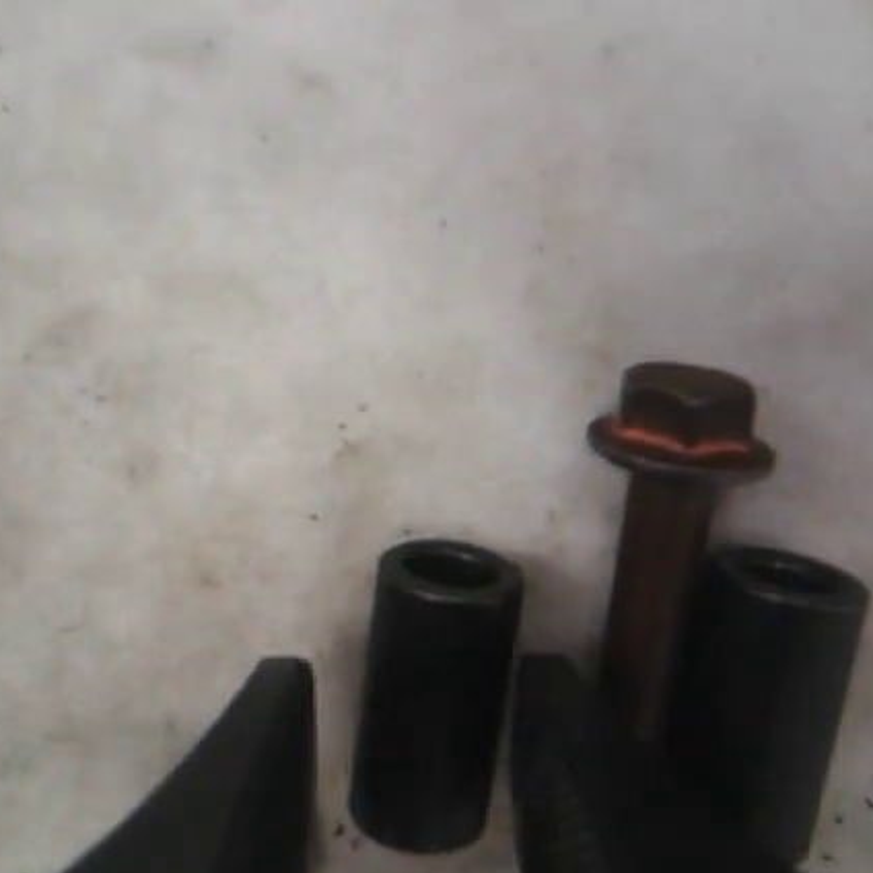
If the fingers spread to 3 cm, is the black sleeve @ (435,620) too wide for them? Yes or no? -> No.
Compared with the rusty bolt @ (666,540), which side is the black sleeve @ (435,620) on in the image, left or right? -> Left.
